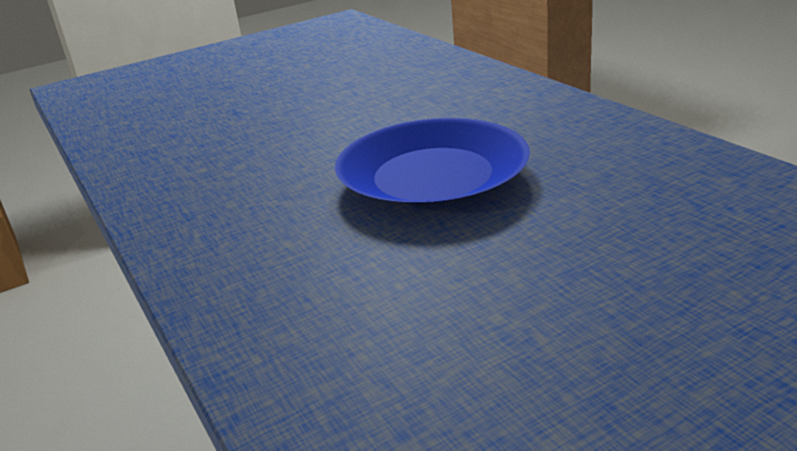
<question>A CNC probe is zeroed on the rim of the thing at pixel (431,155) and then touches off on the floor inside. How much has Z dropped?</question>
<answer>approx. 1.7 centimeters</answer>
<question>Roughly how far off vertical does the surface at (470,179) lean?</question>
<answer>approx. 90 degrees</answer>
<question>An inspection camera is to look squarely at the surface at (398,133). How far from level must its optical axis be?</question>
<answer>approx. 60 degrees</answer>
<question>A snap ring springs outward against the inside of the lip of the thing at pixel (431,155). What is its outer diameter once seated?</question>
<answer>approx. 16.5 centimeters</answer>
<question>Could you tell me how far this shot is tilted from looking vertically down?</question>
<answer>approx. 60 degrees</answer>
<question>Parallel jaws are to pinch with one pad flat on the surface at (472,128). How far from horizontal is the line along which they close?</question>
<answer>approx. 60 degrees</answer>
